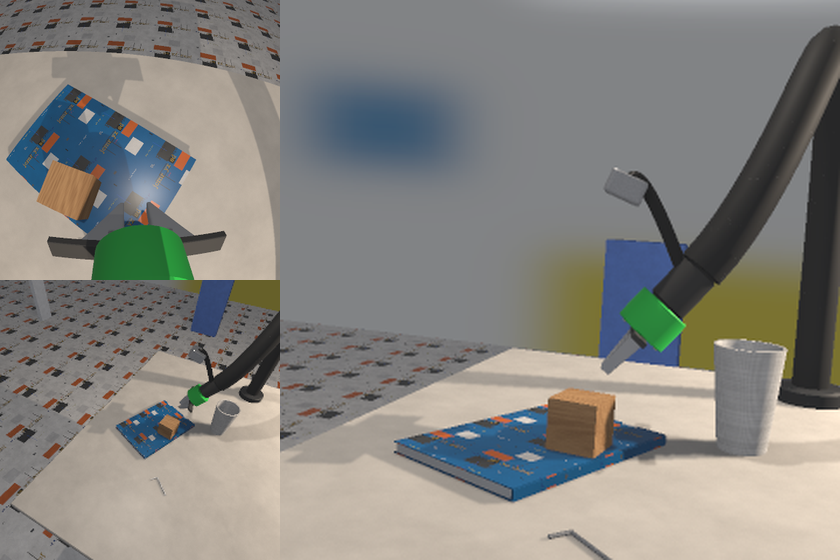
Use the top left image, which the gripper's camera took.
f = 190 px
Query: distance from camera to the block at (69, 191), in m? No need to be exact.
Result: 0.18 m, roughly.
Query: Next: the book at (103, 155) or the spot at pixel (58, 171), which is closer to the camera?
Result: Closer: the spot at pixel (58, 171)
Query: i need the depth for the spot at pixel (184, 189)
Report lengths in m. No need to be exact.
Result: It's about 0.24 m away.
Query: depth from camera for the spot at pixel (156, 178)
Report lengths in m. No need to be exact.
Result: 0.23 m from the camera.
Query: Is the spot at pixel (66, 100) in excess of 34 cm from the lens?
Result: No
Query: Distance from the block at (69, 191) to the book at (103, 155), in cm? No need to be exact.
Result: My estimate is 7 cm.
